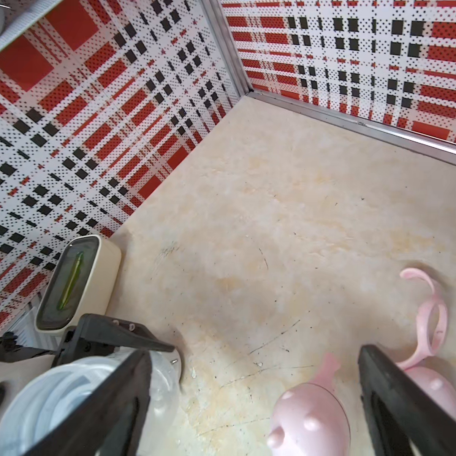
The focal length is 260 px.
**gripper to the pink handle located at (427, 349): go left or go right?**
right

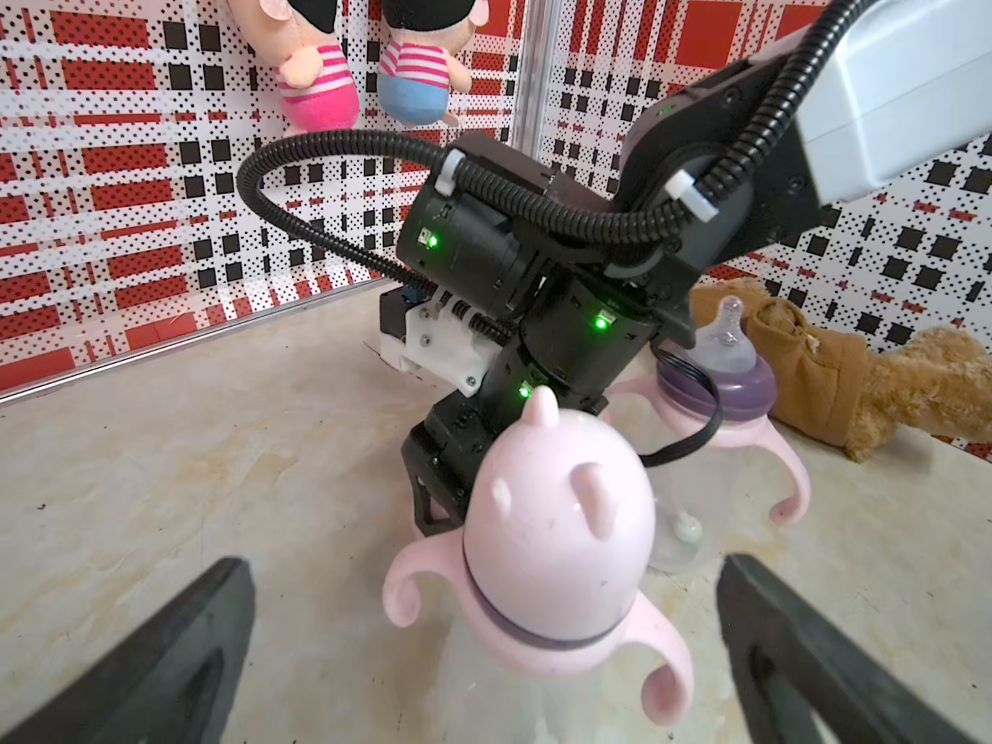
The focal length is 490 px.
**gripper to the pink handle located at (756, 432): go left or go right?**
right

